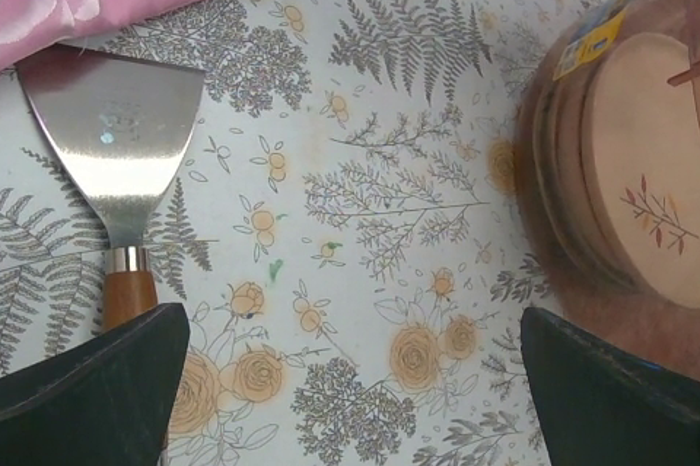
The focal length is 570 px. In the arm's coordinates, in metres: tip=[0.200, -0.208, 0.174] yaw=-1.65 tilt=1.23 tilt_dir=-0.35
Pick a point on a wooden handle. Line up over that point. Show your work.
Wooden handle: at (130, 296)
Spot straight below the gripper: (158, 354)
Gap right in the image ~ -0.020 m
Gap up in the image ~ 0.023 m
Image right, in the arm's axes = (cos(yaw), sin(yaw)) = (cos(-1.65), sin(-1.65)) = (-0.079, -0.997)
Image up, in the arm's axes = (-sin(yaw), cos(yaw)) = (0.997, -0.079)
Move = gap right * image right + gap up * image up = -0.020 * (-0.079, -0.997) + 0.023 * (0.997, -0.079) = (0.025, 0.018) m
Goal = tip + move = (0.200, -0.208) + (0.025, 0.018) = (0.225, -0.190) m
Distance to move = sqrt(0.025**2 + 0.018**2) = 0.031 m
Lined up before moving (within 0.02 m)? 0.031 >= 0.02, so no
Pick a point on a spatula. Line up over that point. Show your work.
Spatula: at (114, 115)
Spot straight below the gripper: (158, 354)
Gap right in the image ~ -0.034 m
Gap up in the image ~ 0.111 m
Image right, in the arm's axes = (cos(yaw), sin(yaw)) = (cos(-1.65), sin(-1.65)) = (-0.079, -0.997)
Image up, in the arm's axes = (-sin(yaw), cos(yaw)) = (0.997, -0.079)
Move = gap right * image right + gap up * image up = -0.034 * (-0.079, -0.997) + 0.111 * (0.997, -0.079) = (0.113, 0.025) m
Goal = tip + move = (0.200, -0.208) + (0.113, 0.025) = (0.313, -0.183) m
Distance to move = sqrt(0.113**2 + 0.025**2) = 0.116 m
Lined up before moving (within 0.02 m)? 0.116 >= 0.02, so no
